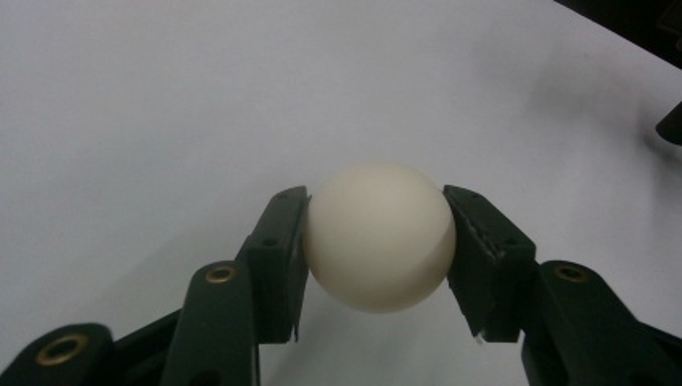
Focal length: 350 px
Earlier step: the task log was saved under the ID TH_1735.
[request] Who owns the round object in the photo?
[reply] Can't tell from the photo.
[request] Would you say the point at (507, 171) lies more than 50 centimeters from where the camera is? Yes or no?
[reply] no
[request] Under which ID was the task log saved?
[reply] The task log was saved under the ID TH_1735.
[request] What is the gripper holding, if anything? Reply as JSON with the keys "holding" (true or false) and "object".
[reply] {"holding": true, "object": "cream ball"}
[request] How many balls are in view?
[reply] There is one ball in view.
